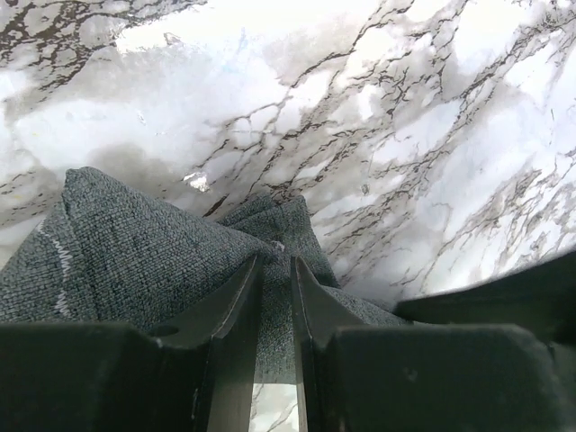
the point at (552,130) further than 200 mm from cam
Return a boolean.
true

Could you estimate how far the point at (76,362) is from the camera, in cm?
~3.2 cm

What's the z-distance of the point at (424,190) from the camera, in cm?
~22.4 cm

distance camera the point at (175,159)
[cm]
~13.6 cm

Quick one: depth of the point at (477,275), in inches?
~11.8 in

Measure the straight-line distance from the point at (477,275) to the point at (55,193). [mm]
~307 mm

